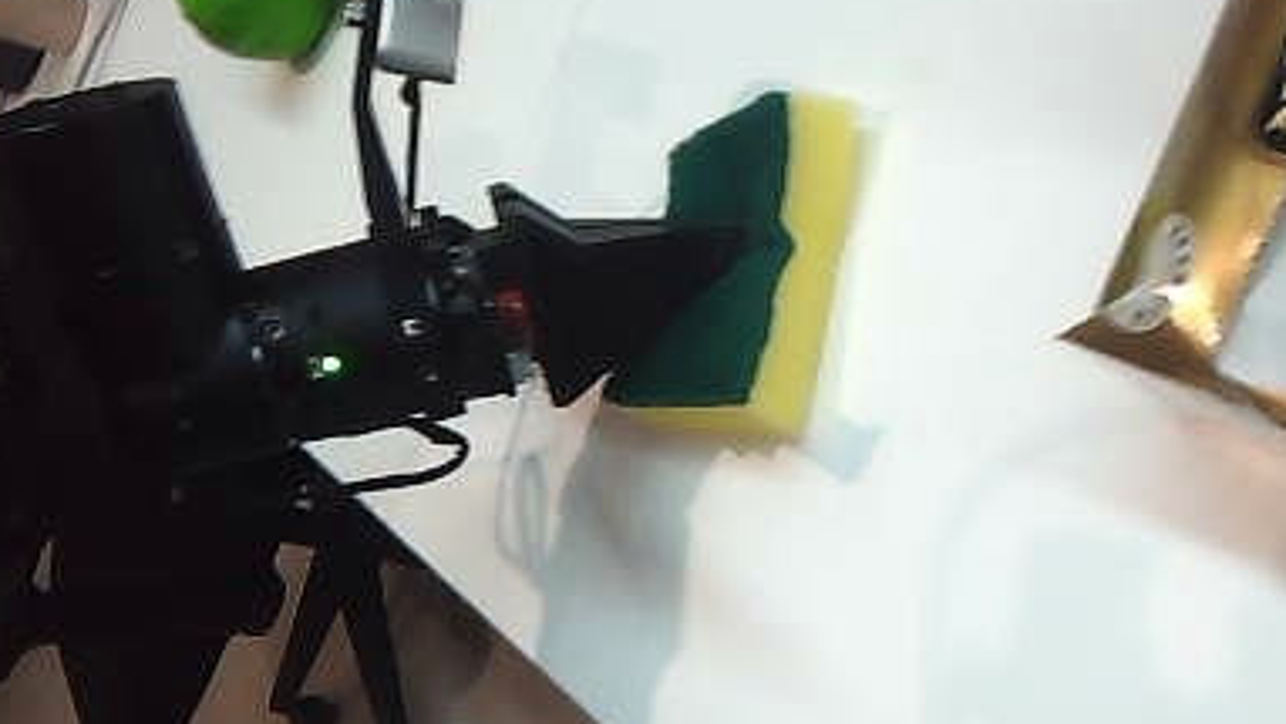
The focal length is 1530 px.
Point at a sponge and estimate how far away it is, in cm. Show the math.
Location: (772, 173)
Edge pixels: (701, 432), (773, 96)
Apparent span = sqrt((773 - 701)^2 + (432 - 96)^2) = 344 px
True span: about 10.9 cm
Depth = focal length * true span / apparent span = 1530 * 10.9 / 344 = 48.5 cm
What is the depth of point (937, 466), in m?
0.422
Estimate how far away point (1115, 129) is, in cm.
39.8
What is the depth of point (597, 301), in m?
0.474
